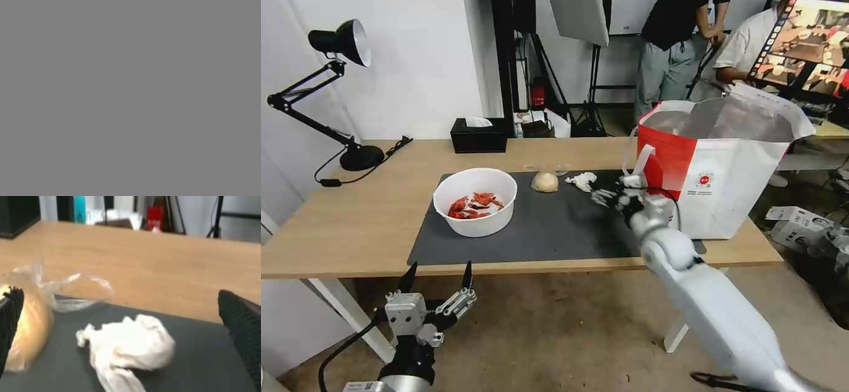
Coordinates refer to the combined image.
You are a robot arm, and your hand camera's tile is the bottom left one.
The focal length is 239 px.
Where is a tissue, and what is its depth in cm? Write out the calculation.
Location: (128, 351)
Edges: (101, 385), (175, 342)
Size in the image = sqrt((175 - 101)^2 + (385 - 342)^2) = 86 px
Real size: about 7.2 cm
Depth = focal length * real size / size in the image = 239 * 7.2 / 86 = 20.0 cm
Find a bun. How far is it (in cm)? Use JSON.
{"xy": [30, 321], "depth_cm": 23.5}
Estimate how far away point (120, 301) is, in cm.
32.5
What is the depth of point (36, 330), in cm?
23.9
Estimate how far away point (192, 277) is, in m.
0.370
